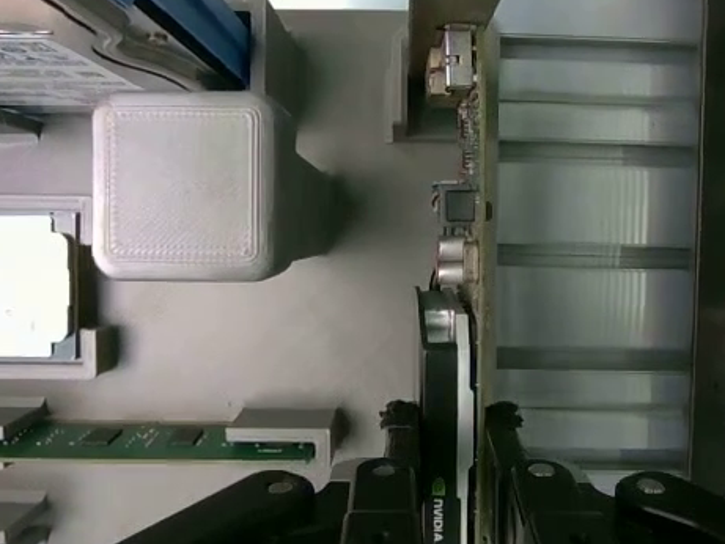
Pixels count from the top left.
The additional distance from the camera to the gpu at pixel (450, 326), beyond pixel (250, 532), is 5.4 cm.
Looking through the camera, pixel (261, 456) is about 21.3 cm away.
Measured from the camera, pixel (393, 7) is 23.1 cm away.
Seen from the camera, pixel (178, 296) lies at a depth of 23.9 cm.
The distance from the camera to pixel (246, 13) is 19.3 cm.
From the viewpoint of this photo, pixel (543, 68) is 22.8 cm away.
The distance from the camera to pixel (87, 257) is 23.4 cm.
